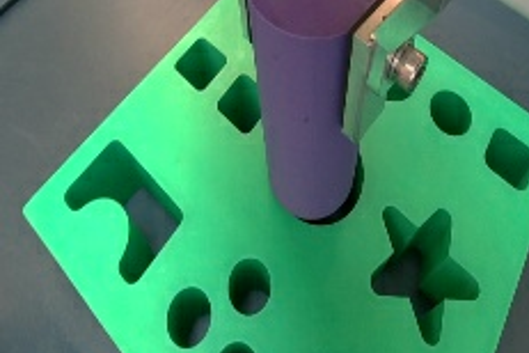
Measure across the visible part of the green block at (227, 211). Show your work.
Actual size: about 25.1 cm
Edge pixels: (70, 160), (510, 305)
Size in pixels = sqrt((510 - 70)^2 + (305 - 160)^2) = 463 px
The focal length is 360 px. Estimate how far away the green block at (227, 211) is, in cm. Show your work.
Distance = focal length * actual size / size in pixels = 360 * 25.1 / 463 = 19.5 cm
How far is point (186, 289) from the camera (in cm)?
18.4
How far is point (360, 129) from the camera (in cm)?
13.4
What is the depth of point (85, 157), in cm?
21.1
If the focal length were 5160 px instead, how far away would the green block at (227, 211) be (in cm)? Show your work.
Distance = focal length * actual size / size in pixels = 5160 * 25.1 / 463 = 279.7 cm
